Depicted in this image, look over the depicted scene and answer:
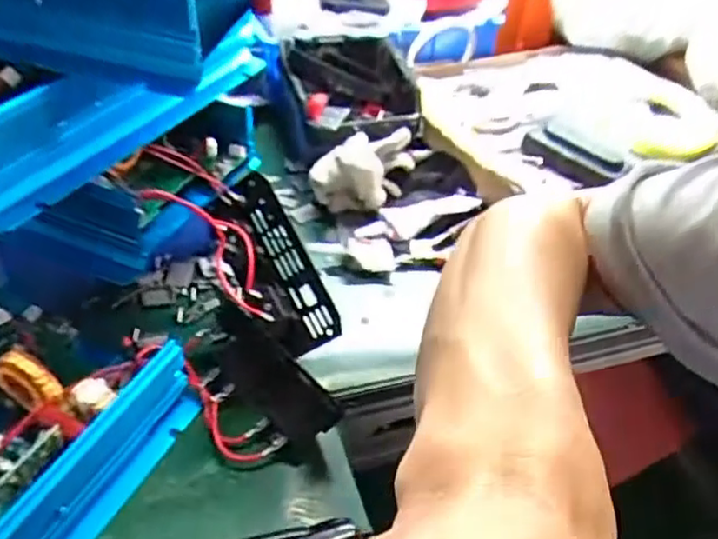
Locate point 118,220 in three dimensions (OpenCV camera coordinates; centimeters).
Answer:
(-14.5, -3.0, 40.9)

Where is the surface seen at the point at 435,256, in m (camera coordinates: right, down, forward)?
(0.066, -0.012, 0.579)

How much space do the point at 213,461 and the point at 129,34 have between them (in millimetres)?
258

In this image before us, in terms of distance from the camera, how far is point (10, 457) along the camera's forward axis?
1.311 ft

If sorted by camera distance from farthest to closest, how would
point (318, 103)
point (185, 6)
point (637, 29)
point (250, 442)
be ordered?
point (637, 29) → point (318, 103) → point (250, 442) → point (185, 6)

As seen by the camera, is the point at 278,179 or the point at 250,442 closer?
the point at 250,442

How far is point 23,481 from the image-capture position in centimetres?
36.9

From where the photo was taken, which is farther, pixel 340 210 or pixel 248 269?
pixel 340 210

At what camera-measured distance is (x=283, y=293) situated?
48.1 cm

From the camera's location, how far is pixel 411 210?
606mm

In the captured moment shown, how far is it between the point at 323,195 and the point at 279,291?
149mm

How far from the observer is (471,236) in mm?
340

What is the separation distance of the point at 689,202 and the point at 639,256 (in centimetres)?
3.1

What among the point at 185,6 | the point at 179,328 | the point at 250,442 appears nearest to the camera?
the point at 185,6

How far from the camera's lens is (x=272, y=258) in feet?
1.63

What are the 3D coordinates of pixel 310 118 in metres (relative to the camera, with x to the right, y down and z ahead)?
(-0.042, -0.131, 0.590)

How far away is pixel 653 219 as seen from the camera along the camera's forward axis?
0.30 meters

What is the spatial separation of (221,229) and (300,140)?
6.86 inches

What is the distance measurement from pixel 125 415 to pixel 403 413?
0.21 m

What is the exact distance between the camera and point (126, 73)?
373 mm

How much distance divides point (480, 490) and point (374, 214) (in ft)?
1.49

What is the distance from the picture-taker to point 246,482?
0.42m

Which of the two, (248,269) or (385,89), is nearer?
(248,269)
